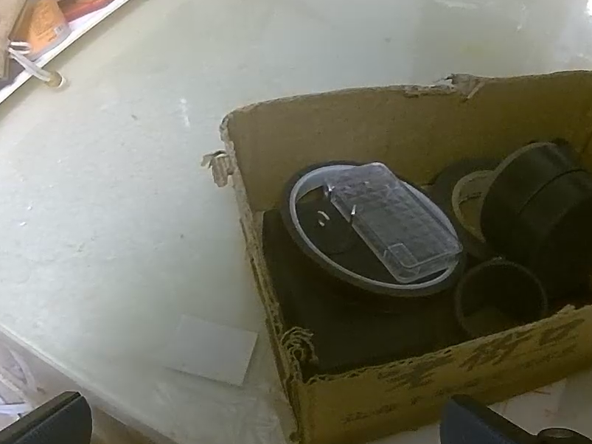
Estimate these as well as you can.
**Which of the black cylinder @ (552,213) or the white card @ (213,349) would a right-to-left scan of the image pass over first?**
the black cylinder

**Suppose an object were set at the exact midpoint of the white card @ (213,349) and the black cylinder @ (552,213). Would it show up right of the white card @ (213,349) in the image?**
yes

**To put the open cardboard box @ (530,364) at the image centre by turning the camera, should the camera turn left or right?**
right

